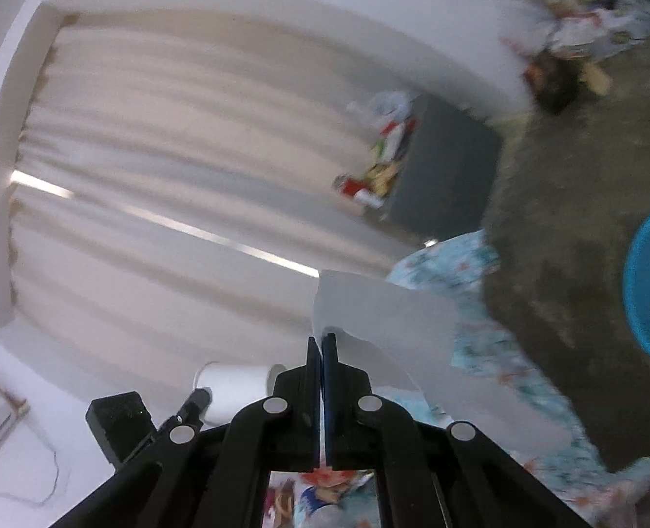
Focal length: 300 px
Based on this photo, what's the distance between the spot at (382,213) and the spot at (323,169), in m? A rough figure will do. 0.4 m.
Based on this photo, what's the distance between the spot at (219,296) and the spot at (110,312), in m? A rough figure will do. 0.6 m.
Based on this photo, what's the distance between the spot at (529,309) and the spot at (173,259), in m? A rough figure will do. 1.4 m.
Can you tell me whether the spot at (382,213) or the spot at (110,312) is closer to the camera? The spot at (382,213).
